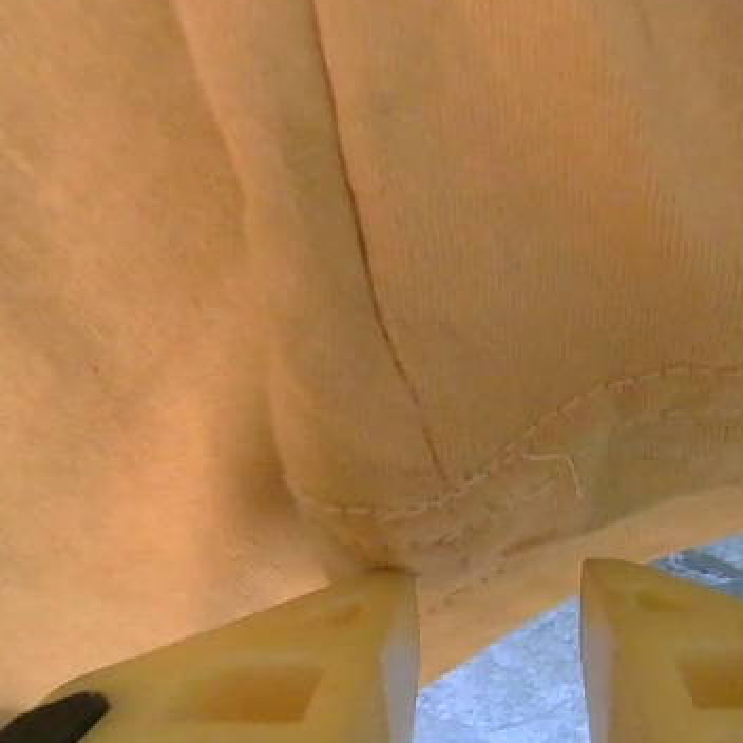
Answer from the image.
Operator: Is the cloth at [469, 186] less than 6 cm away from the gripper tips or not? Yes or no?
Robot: yes
